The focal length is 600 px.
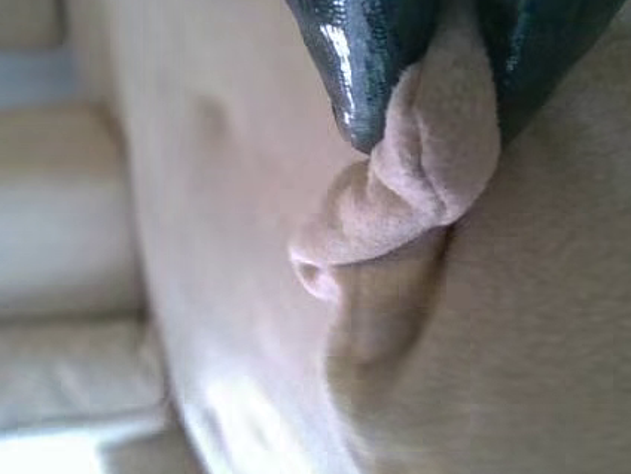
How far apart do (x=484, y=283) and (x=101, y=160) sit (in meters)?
0.958

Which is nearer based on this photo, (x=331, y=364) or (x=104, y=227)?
(x=331, y=364)

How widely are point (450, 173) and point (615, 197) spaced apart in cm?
3.9

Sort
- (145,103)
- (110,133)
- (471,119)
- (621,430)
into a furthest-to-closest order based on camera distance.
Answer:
(110,133) > (145,103) > (621,430) > (471,119)

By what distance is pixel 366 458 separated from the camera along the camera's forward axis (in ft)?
0.390

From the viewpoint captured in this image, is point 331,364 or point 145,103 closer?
point 331,364

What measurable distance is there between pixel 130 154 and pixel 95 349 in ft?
1.110

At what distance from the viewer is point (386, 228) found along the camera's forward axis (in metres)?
0.090

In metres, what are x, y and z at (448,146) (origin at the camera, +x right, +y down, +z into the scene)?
(0.014, -0.009, 0.062)

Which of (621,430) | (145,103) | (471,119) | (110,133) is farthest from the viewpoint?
(110,133)

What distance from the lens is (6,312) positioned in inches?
42.06

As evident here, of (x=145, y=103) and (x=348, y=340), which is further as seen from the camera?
(x=145, y=103)

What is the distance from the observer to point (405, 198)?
72mm

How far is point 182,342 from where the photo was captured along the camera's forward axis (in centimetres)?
89.3

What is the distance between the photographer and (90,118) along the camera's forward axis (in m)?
1.020

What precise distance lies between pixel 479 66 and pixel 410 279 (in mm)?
51

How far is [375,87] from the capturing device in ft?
0.230

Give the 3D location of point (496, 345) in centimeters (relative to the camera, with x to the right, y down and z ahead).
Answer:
(3.2, 1.9, 10.7)

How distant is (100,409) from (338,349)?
1.050 meters

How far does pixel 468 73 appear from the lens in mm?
63

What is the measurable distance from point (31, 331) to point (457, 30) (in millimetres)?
1138

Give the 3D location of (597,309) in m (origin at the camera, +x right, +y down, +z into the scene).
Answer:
(0.046, 0.012, 0.095)

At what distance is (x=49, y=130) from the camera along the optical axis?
39.21 inches
